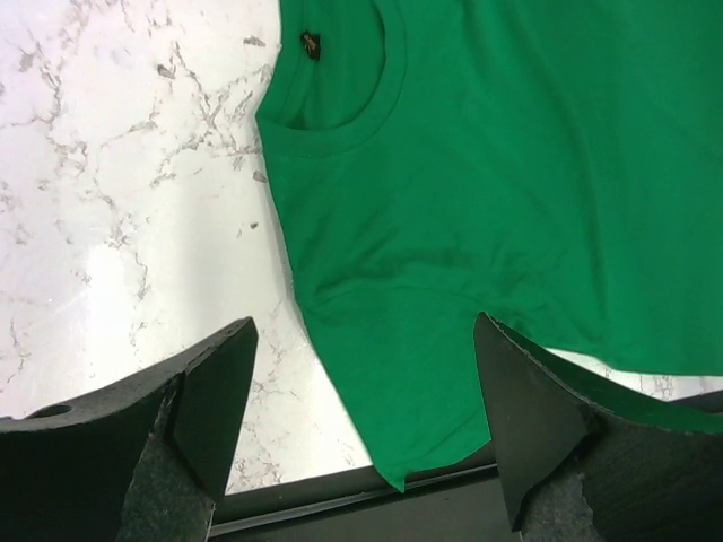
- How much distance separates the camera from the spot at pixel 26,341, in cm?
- 25.4cm
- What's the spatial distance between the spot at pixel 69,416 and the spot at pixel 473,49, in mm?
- 381mm
